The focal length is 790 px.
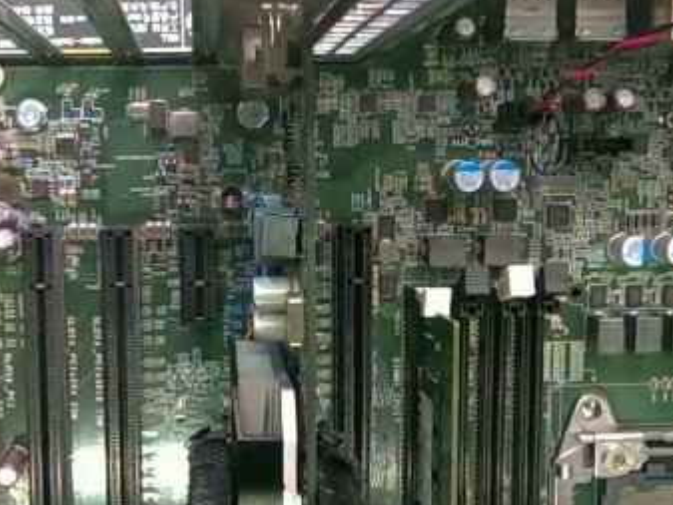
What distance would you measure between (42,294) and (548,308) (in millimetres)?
133

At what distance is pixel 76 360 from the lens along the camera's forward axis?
0.670ft

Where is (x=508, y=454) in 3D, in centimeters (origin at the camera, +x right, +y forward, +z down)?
(4.6, 22.6, 5.5)

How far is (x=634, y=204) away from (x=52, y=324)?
0.160 metres

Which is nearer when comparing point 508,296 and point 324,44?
point 324,44

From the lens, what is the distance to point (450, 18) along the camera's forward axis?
20.6cm

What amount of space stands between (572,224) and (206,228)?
3.90 inches

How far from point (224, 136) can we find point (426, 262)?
6.4cm

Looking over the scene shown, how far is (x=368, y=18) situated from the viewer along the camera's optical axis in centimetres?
15.2

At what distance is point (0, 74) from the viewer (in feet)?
0.632

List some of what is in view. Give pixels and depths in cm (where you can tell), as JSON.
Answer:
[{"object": "motherboard", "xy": [122, 126], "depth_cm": 20.1}, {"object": "gpu", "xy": [266, 468]}]

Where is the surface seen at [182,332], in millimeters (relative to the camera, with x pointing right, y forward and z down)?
(-41, 209, 21)

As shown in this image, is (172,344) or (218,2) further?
(172,344)

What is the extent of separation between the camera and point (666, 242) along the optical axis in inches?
8.81

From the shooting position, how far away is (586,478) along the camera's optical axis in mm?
231

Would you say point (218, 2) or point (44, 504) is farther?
point (44, 504)

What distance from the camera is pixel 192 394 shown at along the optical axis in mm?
211

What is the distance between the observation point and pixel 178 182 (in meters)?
0.205
